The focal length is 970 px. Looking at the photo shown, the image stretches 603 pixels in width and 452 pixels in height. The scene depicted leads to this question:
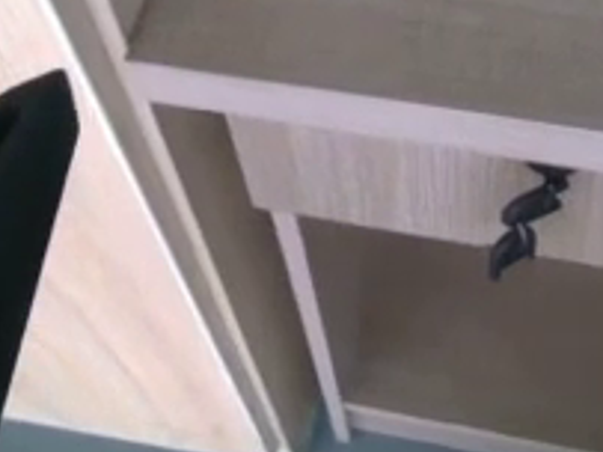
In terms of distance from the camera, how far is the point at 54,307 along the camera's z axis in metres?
0.591

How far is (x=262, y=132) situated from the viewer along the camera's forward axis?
1.318 feet

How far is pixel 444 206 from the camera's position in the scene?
0.423 meters

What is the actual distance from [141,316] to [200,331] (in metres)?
0.036

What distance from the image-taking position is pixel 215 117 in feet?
1.450

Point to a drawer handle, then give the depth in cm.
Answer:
(527, 218), 36.9 cm

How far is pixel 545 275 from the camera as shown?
875 mm

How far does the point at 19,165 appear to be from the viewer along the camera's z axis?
0.111m

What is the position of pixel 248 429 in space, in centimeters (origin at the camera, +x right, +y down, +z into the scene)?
(-4.1, 15.6, 76.7)

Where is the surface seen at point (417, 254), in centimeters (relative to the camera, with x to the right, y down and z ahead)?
(10.8, 2.5, 90.7)

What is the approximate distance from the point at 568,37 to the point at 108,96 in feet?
0.562

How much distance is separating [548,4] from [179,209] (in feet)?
0.642

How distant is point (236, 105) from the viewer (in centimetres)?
35.6

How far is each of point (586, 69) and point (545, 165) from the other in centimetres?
4.6

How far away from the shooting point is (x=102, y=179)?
0.417 meters

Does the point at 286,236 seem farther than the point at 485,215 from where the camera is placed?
Yes

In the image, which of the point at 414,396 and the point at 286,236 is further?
the point at 414,396
